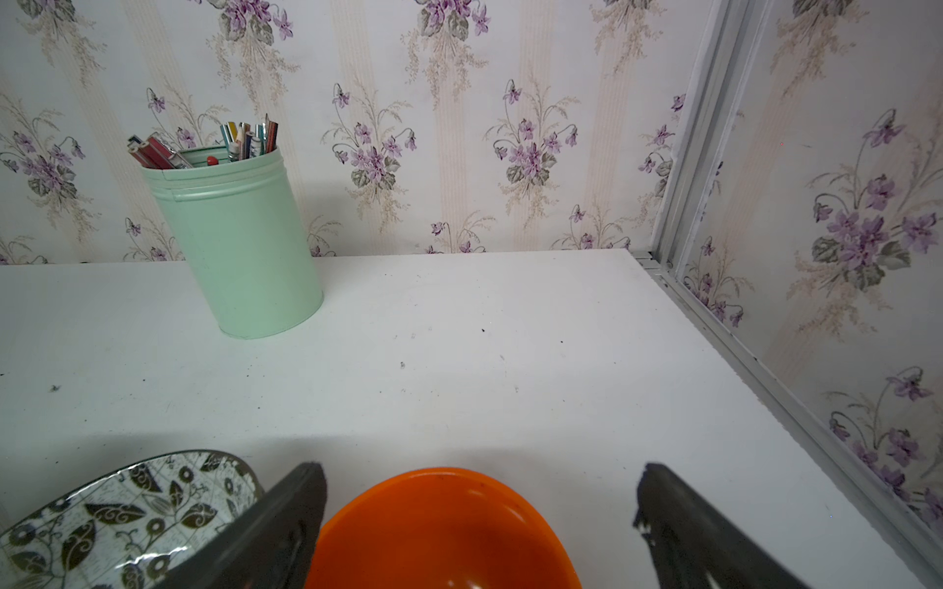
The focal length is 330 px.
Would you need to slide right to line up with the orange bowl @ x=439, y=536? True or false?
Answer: false
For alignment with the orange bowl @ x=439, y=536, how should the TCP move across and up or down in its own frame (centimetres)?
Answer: 1.7 cm to the left and 7.9 cm down
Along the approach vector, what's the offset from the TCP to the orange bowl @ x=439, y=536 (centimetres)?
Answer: approx. 3.0 cm
